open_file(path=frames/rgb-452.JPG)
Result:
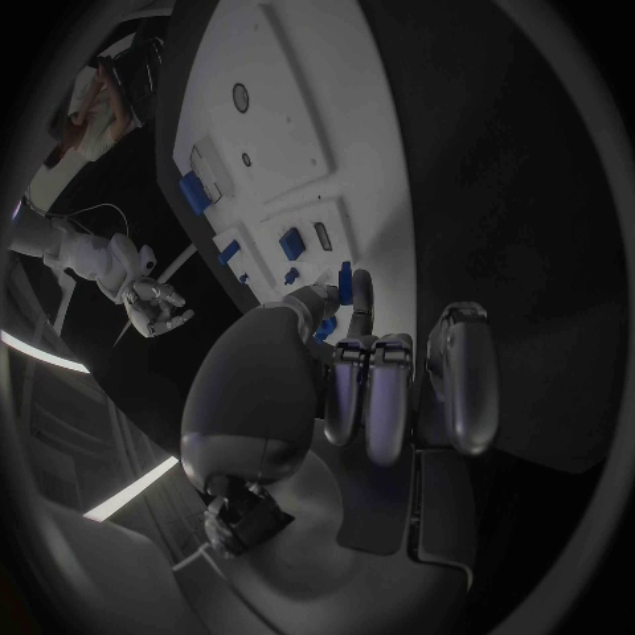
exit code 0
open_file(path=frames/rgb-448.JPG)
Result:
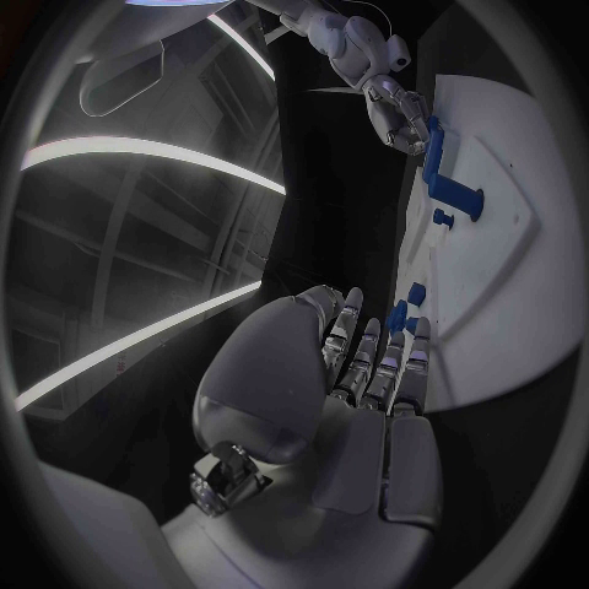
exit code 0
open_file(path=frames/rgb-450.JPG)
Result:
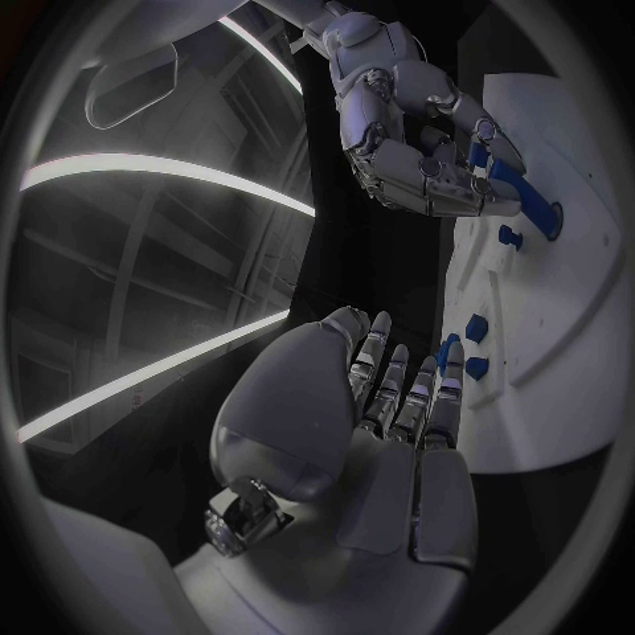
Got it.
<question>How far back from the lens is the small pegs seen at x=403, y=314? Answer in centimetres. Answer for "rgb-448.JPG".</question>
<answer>approximately 20.1 cm</answer>
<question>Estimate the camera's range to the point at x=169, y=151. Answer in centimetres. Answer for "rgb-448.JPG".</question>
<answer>approximately 92.0 cm</answer>
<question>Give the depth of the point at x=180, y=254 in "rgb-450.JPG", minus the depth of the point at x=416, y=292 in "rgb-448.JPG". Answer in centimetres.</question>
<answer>141.1 cm</answer>
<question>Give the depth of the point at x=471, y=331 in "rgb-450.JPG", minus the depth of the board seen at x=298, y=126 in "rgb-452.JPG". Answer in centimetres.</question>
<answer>4.5 cm</answer>
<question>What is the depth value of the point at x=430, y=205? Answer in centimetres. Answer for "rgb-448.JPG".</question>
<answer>approximately 16.5 cm</answer>
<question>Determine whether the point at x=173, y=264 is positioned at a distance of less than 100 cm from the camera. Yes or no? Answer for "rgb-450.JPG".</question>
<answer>no</answer>
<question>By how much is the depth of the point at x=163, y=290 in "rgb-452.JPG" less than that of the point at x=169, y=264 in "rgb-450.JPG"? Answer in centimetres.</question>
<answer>120.1 cm</answer>
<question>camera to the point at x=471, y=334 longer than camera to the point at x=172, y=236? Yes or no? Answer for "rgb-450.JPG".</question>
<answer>no</answer>
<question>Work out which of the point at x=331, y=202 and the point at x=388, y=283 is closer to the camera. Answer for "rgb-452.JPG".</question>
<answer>the point at x=331, y=202</answer>
